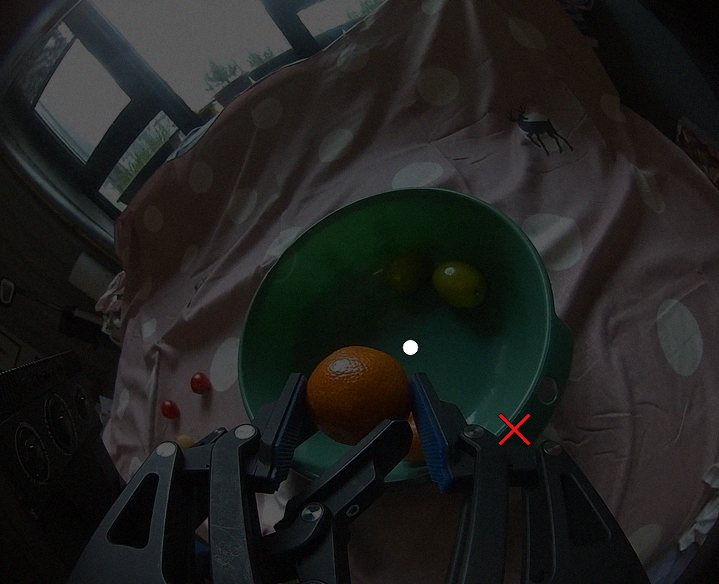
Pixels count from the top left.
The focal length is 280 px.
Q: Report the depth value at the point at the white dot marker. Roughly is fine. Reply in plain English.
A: Around 9 inches.
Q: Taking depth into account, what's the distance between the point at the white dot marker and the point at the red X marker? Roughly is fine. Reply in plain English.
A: I get 5 inches.
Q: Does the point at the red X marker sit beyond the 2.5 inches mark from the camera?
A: Yes
